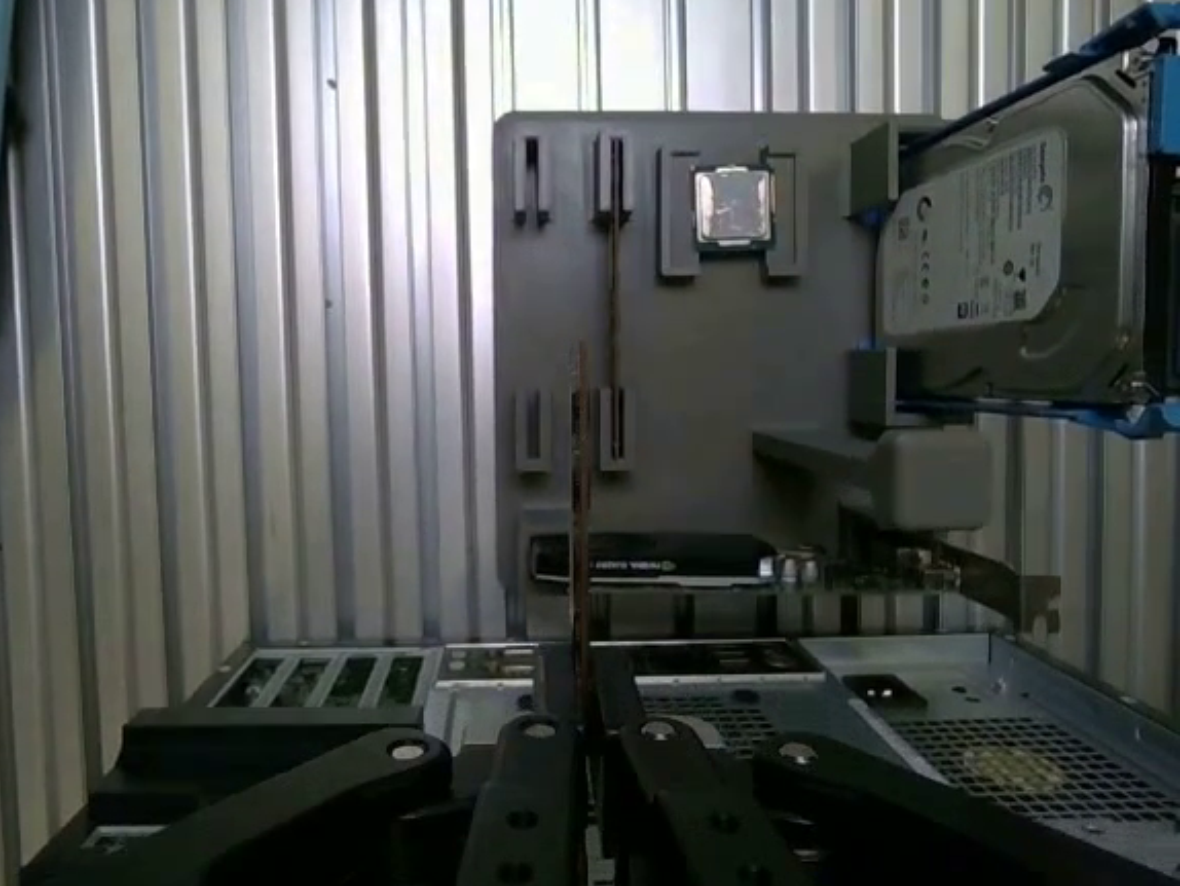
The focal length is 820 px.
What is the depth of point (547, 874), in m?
0.08
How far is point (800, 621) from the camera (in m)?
0.38
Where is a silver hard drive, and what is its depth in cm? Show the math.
Location: (1012, 241)
Edges: (1011, 107), (1016, 399)
Span in pixels = √((1016 − 1011)² + (399 − 107)²) = 292 px
Real span ≈ 9.7 cm
Distance = focal length × real span / span in pixels = 820 × 9.7 / 292 = 27.2 cm
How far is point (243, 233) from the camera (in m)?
0.36
